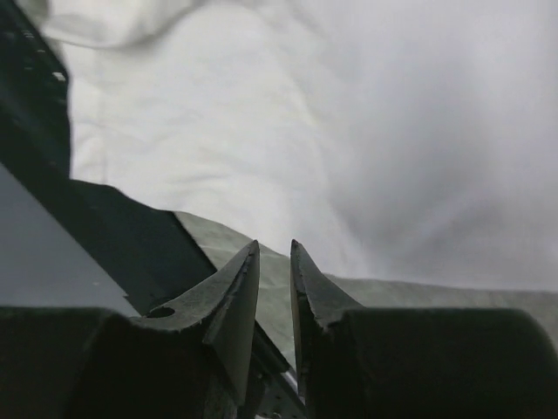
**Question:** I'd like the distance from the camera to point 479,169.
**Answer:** 17.1 cm

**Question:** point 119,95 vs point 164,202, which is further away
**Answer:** point 164,202

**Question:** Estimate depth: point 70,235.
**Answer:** 30.5 cm

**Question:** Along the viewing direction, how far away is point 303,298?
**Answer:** 8.9 cm

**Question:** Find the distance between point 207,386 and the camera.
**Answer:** 6.9 cm

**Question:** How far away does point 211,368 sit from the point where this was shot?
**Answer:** 7.3 cm

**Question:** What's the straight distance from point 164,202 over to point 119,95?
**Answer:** 7.8 cm

